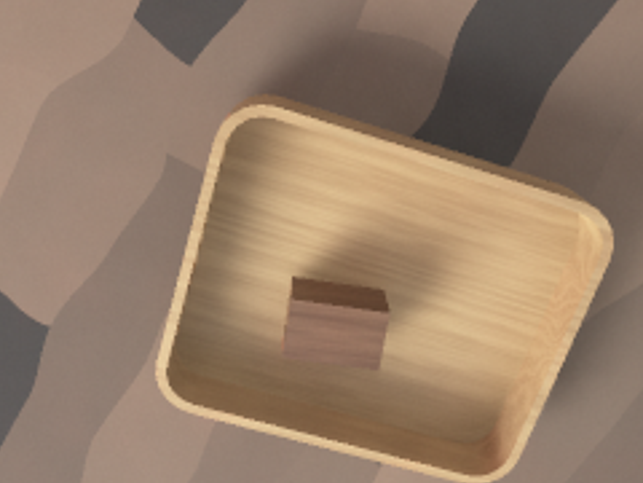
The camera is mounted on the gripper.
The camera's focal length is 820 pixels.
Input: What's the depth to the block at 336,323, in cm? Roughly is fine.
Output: 25cm
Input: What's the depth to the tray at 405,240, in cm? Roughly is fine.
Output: 27cm
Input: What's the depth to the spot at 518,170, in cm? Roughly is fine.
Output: 27cm
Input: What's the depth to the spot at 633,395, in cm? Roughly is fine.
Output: 29cm
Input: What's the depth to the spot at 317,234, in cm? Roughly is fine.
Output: 27cm
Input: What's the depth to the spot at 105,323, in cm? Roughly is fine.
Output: 28cm
